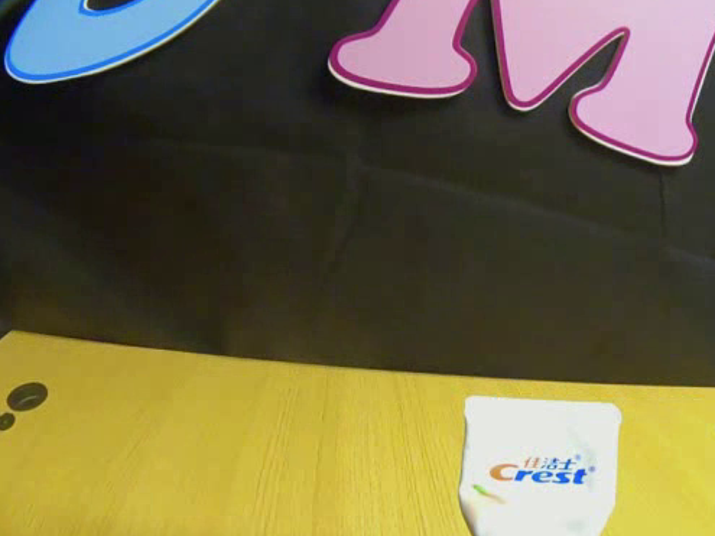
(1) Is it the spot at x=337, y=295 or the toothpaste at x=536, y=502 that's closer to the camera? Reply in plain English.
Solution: Comparing how far the spot at x=337, y=295 and the toothpaste at x=536, y=502 are from the camera, the nearer is the toothpaste at x=536, y=502.
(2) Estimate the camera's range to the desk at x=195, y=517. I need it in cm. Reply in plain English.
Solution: The desk at x=195, y=517 lies at roughly 27.9 cm from the camera.
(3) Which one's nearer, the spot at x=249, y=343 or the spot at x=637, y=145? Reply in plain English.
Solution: In the depth comparison of the spot at x=249, y=343 and the spot at x=637, y=145, the closer one is the spot at x=637, y=145.
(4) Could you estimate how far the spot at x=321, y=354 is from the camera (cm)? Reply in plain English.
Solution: Looking through the camera, the spot at x=321, y=354 is about 49.4 cm away.
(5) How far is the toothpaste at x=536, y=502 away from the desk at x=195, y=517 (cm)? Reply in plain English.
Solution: The straight-line distance between the toothpaste at x=536, y=502 and the desk at x=195, y=517 is 27.6 cm.
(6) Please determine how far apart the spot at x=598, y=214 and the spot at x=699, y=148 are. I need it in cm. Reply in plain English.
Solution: As the crow flies, the spot at x=598, y=214 to the spot at x=699, y=148 is 13.8 cm.
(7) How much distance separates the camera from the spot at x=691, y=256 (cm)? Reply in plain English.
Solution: From the lens, the spot at x=691, y=256 is about 40.4 cm away.
